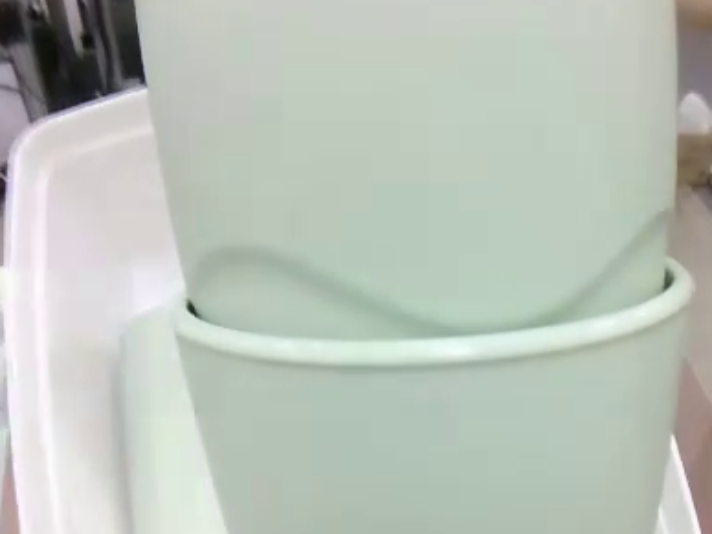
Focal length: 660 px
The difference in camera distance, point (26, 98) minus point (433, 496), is one hundred eighty-eight centimetres.
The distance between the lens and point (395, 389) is seven centimetres.
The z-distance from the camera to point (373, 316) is seven centimetres.
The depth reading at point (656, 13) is seven centimetres.
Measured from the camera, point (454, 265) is seven centimetres away.
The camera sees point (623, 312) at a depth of seven centimetres.
